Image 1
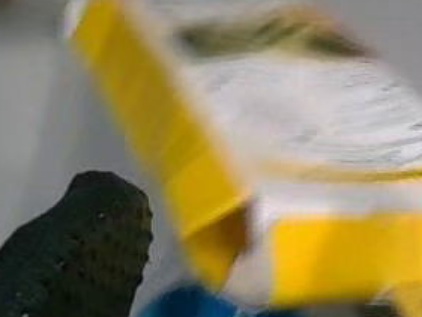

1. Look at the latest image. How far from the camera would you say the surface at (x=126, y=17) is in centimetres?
I'd estimate 21 cm.
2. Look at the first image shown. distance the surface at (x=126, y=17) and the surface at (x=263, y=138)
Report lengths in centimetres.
Roughly 9 cm.
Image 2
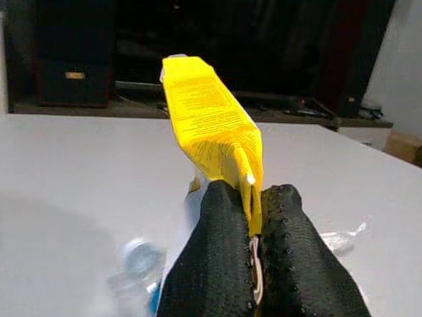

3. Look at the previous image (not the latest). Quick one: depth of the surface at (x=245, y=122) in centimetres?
Roughly 16 cm.
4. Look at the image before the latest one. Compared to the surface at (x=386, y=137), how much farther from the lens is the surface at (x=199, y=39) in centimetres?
Approximately 3 cm.
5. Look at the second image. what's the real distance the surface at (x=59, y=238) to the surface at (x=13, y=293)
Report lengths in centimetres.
About 8 cm apart.
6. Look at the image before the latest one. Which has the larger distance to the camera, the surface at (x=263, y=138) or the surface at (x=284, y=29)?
The surface at (x=284, y=29) lies farther out.
